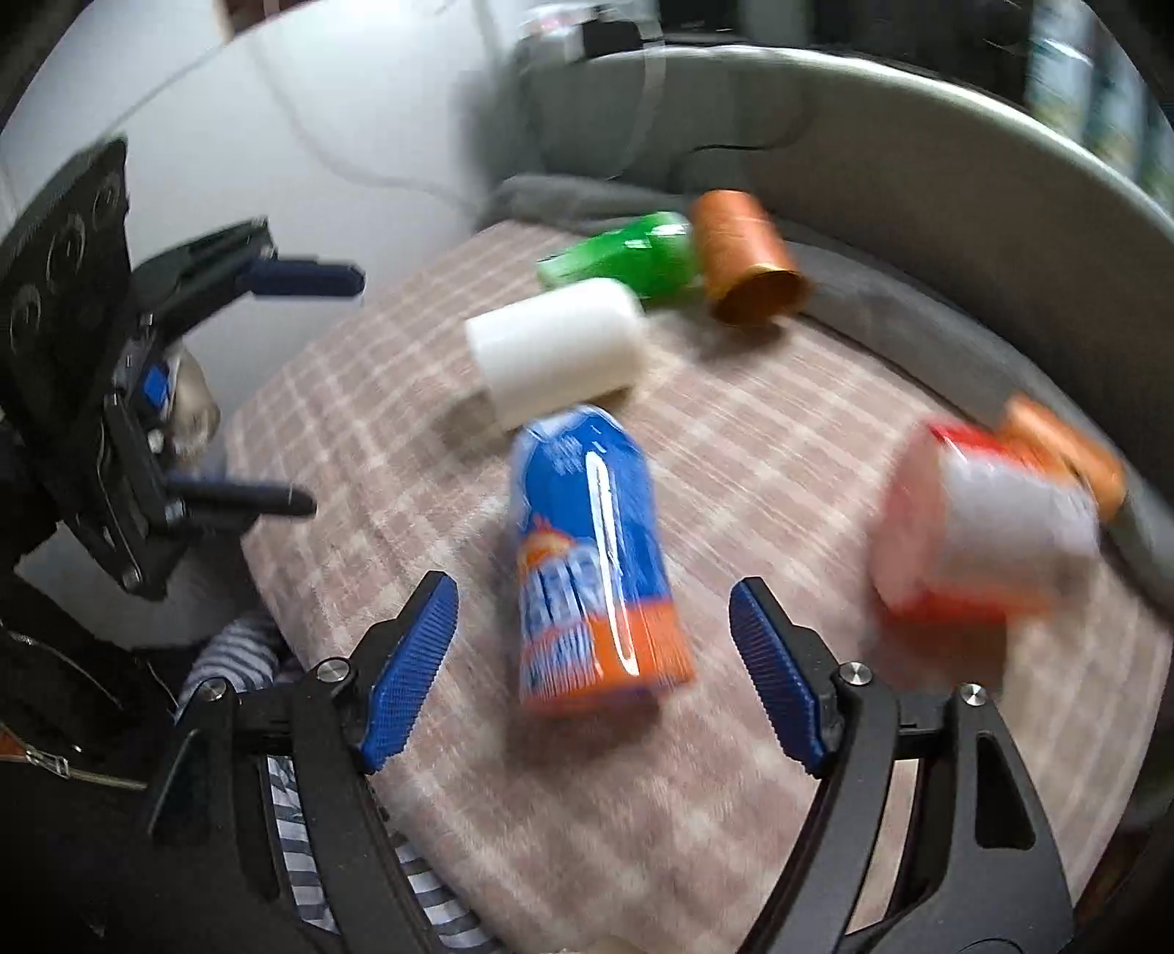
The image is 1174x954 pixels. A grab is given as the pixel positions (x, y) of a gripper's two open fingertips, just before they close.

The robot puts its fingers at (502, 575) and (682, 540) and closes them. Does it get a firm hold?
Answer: Yes

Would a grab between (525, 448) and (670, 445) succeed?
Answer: No

